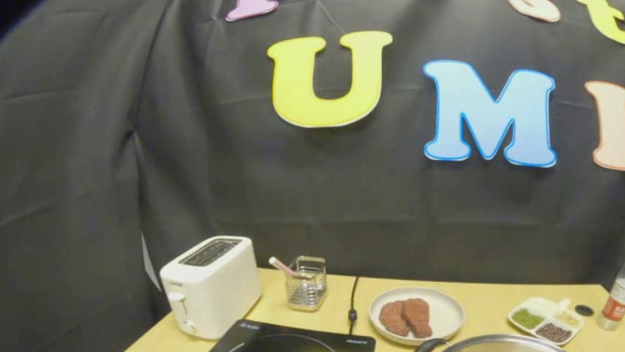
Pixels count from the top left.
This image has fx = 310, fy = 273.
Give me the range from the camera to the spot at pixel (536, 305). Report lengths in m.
0.513 meters

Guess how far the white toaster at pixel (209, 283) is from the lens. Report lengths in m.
0.540 meters

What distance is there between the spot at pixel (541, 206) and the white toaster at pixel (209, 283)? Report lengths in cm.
87.9 centimeters

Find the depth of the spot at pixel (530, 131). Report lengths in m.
0.660 meters

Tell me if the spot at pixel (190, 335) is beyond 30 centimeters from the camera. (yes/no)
yes

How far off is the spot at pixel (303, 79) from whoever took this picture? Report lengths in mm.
820 millimeters

